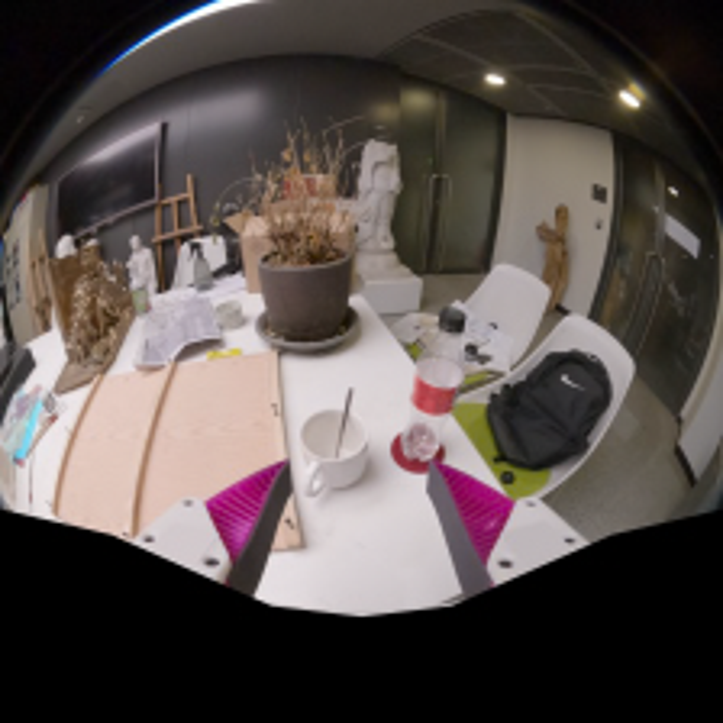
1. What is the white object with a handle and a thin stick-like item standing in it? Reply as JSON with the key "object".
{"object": "mug"}
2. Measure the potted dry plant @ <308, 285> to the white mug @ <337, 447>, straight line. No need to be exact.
~34 cm
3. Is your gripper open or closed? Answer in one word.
Open
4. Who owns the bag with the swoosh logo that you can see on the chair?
I can't tell who owns it from the photo.
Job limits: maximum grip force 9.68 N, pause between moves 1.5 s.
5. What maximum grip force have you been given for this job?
9.68 N
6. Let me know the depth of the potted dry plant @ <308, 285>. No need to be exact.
~57 cm
